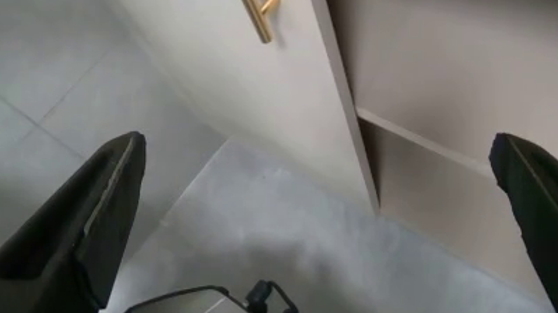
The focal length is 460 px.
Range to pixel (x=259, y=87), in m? Around 0.65m.
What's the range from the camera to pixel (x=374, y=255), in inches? The camera is 34in from pixel (x=374, y=255).
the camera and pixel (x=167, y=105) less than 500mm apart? nope
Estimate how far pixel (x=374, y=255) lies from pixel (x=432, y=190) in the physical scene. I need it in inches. Around 7in.
